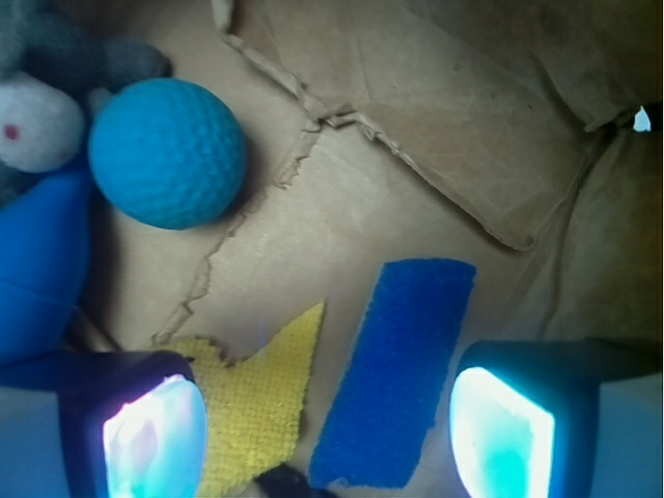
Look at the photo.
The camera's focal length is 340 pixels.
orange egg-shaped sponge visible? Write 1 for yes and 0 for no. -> 0
Point to a teal ball. -> (166, 154)
Point to the yellow cloth. -> (259, 406)
